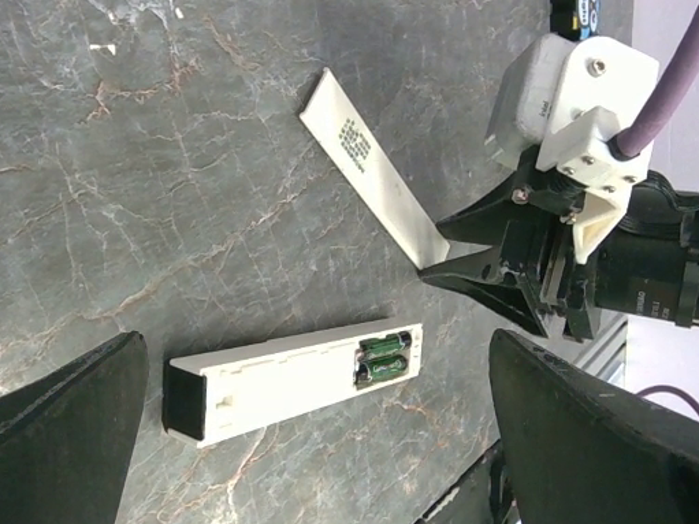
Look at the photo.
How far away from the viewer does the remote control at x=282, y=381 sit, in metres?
0.237 m

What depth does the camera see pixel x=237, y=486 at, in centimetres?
25.4 cm

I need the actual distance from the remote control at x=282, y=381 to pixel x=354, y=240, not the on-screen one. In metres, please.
0.093 m

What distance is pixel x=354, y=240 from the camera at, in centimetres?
30.3 cm

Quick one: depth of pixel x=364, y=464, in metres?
0.332 m

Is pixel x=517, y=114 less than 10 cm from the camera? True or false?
False

